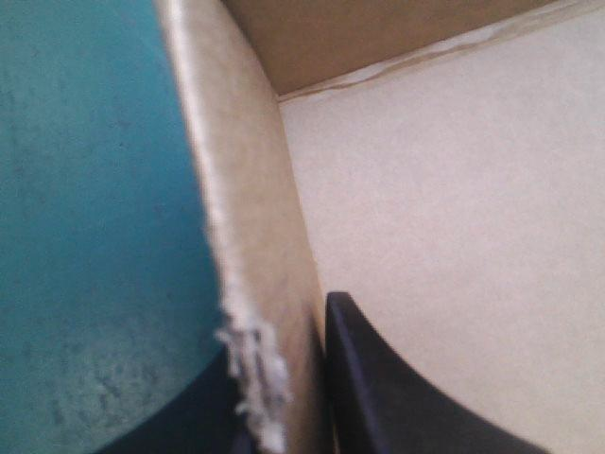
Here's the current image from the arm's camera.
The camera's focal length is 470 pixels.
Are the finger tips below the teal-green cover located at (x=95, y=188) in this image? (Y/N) Y
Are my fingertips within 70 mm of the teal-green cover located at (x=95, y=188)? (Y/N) N
